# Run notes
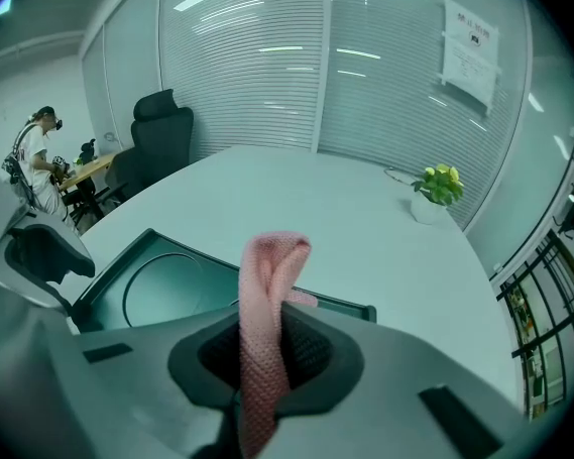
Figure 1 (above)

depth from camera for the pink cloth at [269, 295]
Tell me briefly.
Along the camera's viewing axis, the pink cloth at [269, 295] is 9.1 cm out.
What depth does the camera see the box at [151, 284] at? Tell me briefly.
The camera is separated from the box at [151, 284] by 10.4 cm.
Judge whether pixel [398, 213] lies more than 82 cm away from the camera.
No
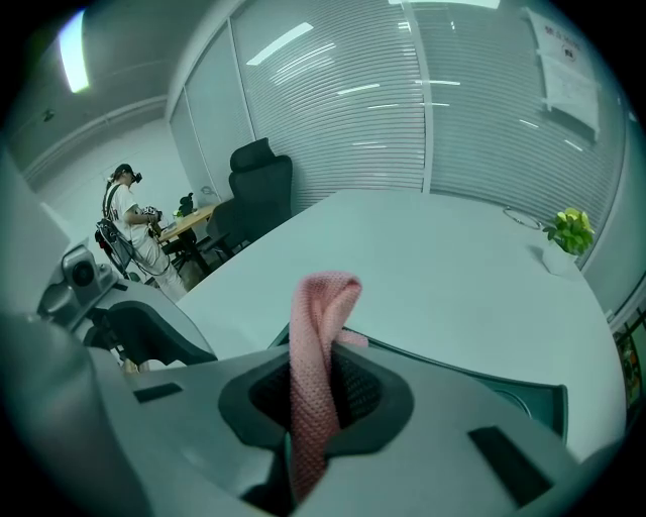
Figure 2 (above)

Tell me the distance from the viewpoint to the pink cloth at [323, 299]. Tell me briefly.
Seen from the camera, the pink cloth at [323, 299] lies at a depth of 9.8 cm.
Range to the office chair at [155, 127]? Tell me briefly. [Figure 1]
The depth of the office chair at [155, 127] is 63.4 cm.
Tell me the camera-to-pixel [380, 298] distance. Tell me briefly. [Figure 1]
From the lens, pixel [380, 298] is about 18.2 cm away.
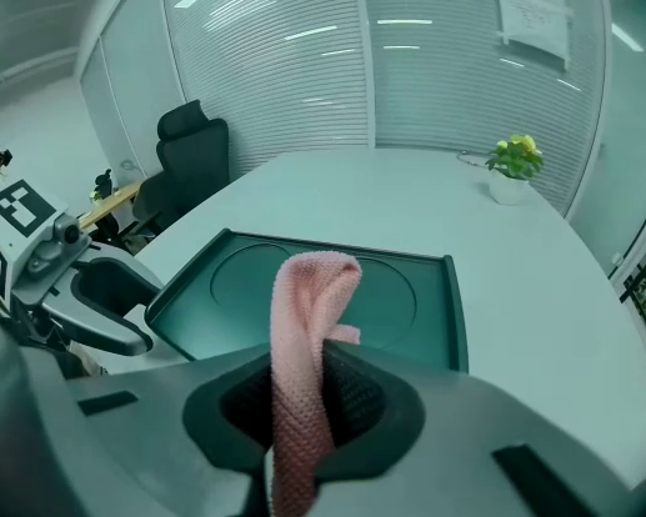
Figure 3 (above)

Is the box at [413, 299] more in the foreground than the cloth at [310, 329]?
No
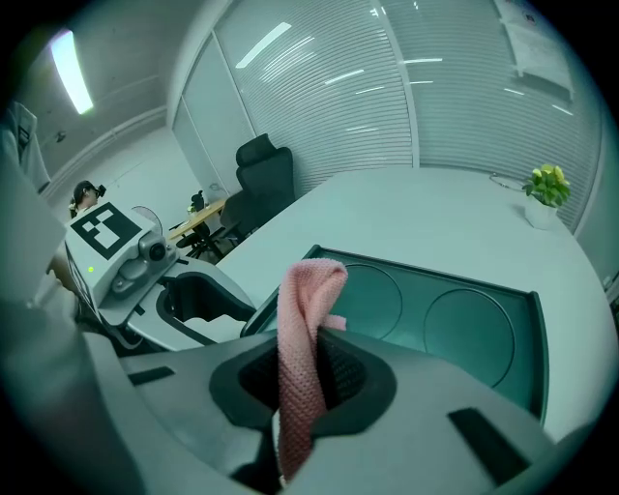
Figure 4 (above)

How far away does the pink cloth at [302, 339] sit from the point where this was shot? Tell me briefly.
Measured from the camera, the pink cloth at [302, 339] is 7.8 cm away.
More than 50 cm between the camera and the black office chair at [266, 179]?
Yes
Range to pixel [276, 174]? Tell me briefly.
The z-distance from the camera to pixel [276, 174] is 92.5 cm.
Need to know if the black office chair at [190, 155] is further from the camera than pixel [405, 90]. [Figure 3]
Yes
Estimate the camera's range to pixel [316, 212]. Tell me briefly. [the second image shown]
From where the picture was taken, pixel [316, 212] is about 54.6 cm away.
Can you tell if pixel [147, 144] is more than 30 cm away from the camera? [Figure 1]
Yes
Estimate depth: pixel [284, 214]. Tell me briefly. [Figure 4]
Relative to the camera, pixel [284, 214] sits at a depth of 51.1 cm.
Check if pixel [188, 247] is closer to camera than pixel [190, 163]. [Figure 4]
No
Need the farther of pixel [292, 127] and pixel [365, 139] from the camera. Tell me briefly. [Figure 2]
Depth comparison of pixel [292, 127] and pixel [365, 139]: the farther is pixel [292, 127].
